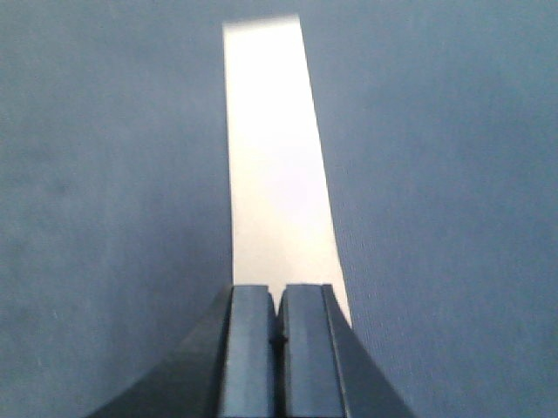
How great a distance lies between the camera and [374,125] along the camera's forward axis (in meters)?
0.460

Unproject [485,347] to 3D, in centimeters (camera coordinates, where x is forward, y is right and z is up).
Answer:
(34.0, 16.9, -12.3)

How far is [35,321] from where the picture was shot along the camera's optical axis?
0.348 meters

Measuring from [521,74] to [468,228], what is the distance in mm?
229

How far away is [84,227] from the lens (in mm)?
393

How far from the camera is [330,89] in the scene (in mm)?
489

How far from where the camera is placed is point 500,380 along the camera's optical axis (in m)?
0.327

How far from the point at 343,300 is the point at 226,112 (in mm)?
234

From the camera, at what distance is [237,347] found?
0.088 meters

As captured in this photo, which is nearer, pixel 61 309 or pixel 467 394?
pixel 467 394

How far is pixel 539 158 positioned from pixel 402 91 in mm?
154

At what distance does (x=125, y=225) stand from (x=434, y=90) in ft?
1.188

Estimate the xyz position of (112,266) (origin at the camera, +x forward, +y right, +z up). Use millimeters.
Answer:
(373, -134, -66)

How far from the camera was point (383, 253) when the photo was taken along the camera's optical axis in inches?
15.00

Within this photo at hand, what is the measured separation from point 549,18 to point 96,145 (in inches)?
22.64

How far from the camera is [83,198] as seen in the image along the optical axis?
410 millimetres

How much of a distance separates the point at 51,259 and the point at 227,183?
16.8 cm

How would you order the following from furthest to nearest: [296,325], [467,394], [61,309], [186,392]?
[61,309], [467,394], [296,325], [186,392]

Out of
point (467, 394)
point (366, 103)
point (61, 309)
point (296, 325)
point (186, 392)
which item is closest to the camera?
point (186, 392)

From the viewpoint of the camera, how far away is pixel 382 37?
1.756ft

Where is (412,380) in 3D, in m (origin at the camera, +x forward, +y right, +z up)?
(0.327, 0.108, -0.144)

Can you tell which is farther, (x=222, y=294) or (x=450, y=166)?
(x=450, y=166)

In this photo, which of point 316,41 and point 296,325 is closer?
point 296,325
